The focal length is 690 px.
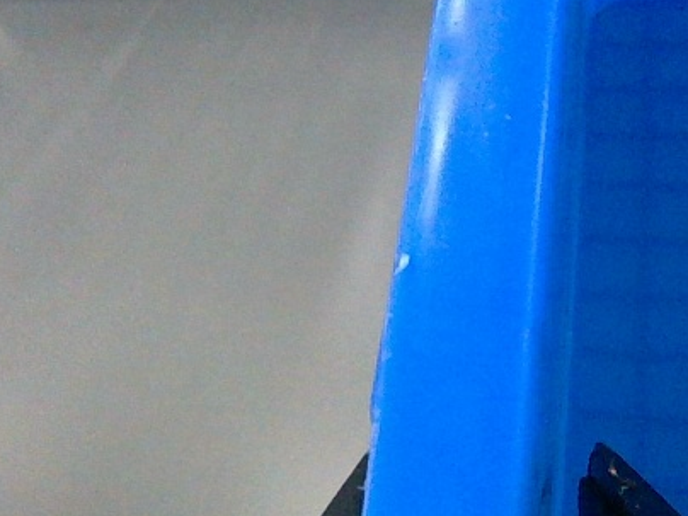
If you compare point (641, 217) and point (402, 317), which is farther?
point (641, 217)

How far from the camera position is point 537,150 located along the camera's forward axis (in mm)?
75

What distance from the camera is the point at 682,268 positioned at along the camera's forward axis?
0.716ft

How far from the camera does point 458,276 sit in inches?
2.71

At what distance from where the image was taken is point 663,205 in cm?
22.9

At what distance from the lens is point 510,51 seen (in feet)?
0.265

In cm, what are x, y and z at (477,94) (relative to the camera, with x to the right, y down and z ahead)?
(1.5, -1.9, 7.9)

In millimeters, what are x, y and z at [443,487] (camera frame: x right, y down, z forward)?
(9, 21, 61)

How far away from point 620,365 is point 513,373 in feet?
0.538

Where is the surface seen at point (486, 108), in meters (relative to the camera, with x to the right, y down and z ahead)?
(0.016, -0.017, 0.078)

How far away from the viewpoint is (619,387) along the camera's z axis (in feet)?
0.680

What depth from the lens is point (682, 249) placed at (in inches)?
8.70

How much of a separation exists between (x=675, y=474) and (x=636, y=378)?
0.103 ft

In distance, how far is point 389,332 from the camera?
6.9 centimetres

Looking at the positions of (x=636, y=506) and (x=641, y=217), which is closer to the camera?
(x=636, y=506)

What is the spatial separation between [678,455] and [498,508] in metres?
0.165

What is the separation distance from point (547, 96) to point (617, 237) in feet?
0.551

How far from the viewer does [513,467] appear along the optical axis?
0.201 feet

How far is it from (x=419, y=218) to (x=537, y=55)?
0.025 m
